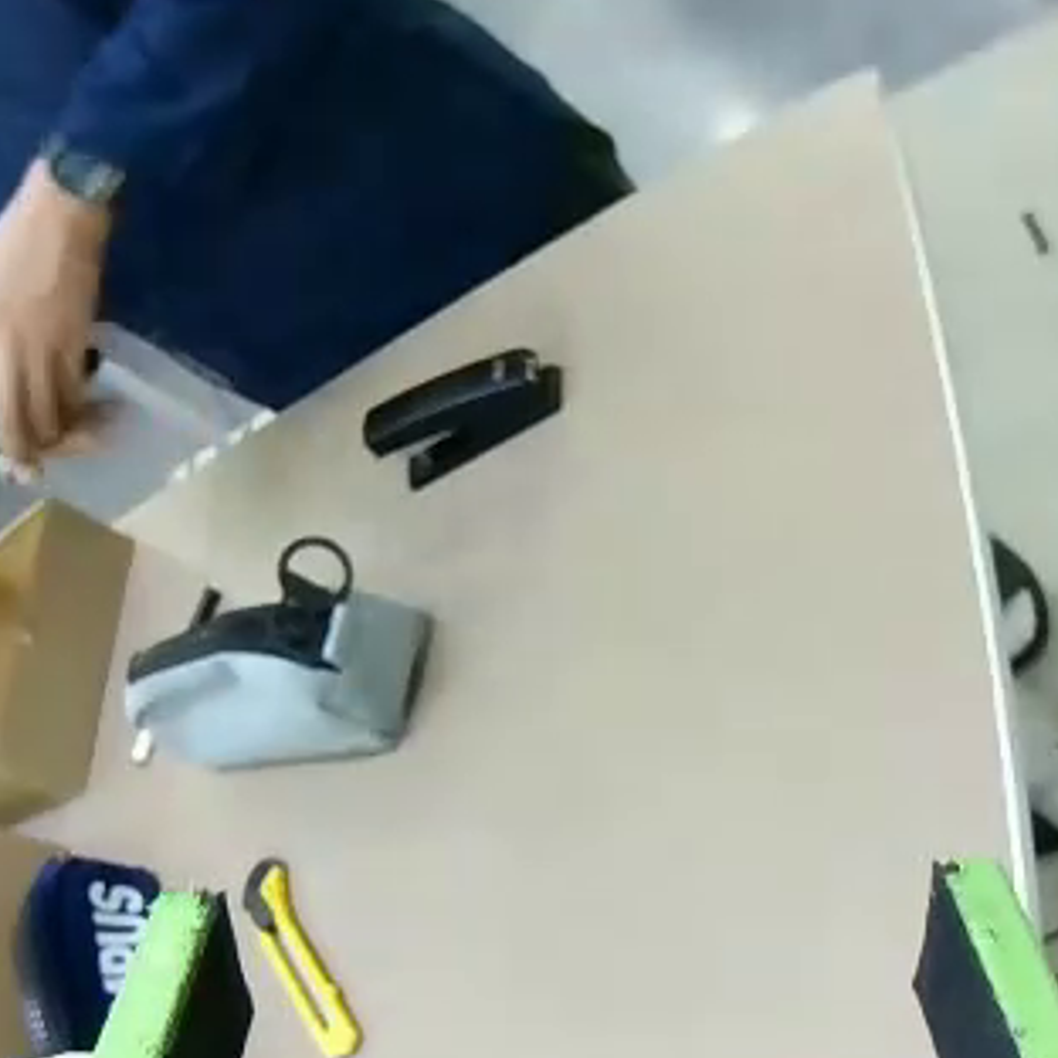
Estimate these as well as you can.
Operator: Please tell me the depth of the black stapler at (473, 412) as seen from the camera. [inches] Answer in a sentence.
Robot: The z-distance from the camera to the black stapler at (473, 412) is 27.4 in.
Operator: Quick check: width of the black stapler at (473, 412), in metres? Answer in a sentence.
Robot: To grasp the black stapler at (473, 412), the gripper must open about 0.050 m.
